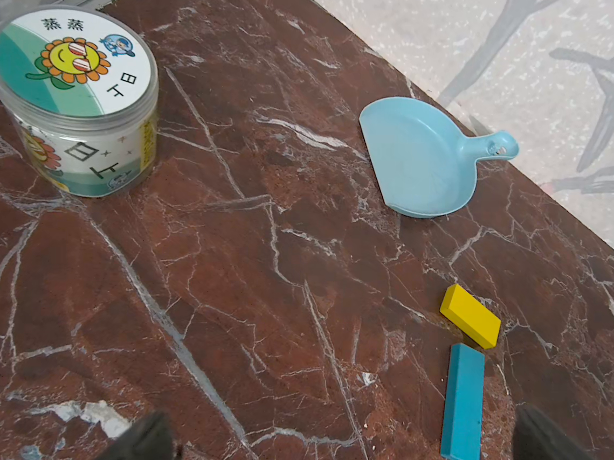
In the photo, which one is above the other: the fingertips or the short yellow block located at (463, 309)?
In the photo, the short yellow block located at (463, 309) is above the fingertips.
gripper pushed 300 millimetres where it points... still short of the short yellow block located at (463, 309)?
No.
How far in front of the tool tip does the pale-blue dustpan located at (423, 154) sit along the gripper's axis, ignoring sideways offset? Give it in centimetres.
36.6 centimetres or so.
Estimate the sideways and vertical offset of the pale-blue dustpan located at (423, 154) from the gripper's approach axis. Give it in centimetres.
To center the pale-blue dustpan located at (423, 154) on the tool axis, the gripper moves 10.2 centimetres to the right and 4.2 centimetres down.
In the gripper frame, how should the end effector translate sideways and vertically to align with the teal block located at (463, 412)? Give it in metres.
Aligning the claw with the teal block located at (463, 412) in the gripper frame takes 0.106 metres to the right and 0.188 metres down.
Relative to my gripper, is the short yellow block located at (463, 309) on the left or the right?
Right!
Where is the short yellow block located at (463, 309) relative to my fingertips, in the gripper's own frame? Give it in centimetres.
Go 12.1 centimetres to the right, 14.4 centimetres down and 22.0 centimetres forward.
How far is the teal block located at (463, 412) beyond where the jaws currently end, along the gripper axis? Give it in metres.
Estimated 0.147 metres.
